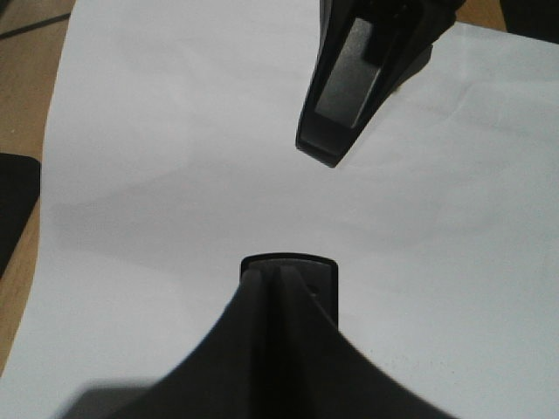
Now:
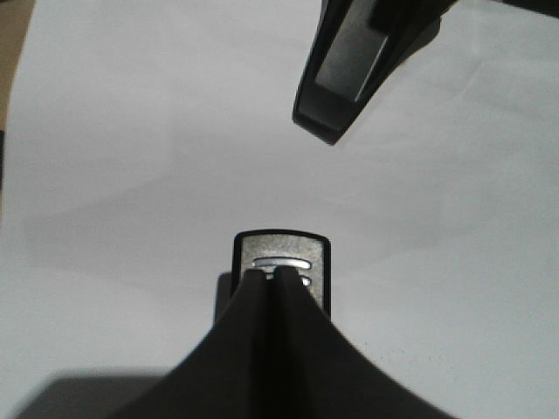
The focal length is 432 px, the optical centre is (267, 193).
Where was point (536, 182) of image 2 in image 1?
[527, 195]
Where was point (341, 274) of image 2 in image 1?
[345, 287]
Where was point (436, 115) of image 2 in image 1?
[430, 136]
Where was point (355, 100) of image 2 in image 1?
[352, 127]
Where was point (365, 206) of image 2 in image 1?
[366, 223]
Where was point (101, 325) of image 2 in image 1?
[126, 341]
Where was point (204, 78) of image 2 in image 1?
[214, 110]
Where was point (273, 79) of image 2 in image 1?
[277, 109]
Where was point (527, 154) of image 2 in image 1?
[518, 169]
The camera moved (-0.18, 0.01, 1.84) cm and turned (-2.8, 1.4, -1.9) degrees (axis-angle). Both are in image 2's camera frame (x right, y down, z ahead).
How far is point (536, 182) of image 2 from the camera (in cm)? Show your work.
Same point in image 1: (527, 195)
Lens distortion: small
Without the rotation = (527, 195) rotated by (2.8, -1.4, 1.9) degrees = (513, 182)
Parallax in x = 513 - 536 = -23 px
Pixels from centre = 513 - 267 = 246 px
Depth = (focal length * move right - pixels from centre * move ahead) / parallax = (432 * (-0.18) - 246 * 1.84) / (-23) = (-77.76 - 452.64) / (-23) = -530.4 / (-23) = 23.1 cm
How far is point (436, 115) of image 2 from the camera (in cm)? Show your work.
Same point in image 1: (430, 136)
Lens distortion: small
Without the rotation = (430, 136) rotated by (2.8, -1.4, 1.9) degrees = (421, 120)
Parallax in x = 421 - 436 = -15 px
Pixels from centre = 421 - 267 = 154 px
Depth = (focal length * move right - pixels from centre * move ahead) / parallax = (432 * (-0.18) - 154 * 1.84) / (-15) = (-77.76 - 283.36) / (-15) = -361.12 / (-15) = 24.1 cm
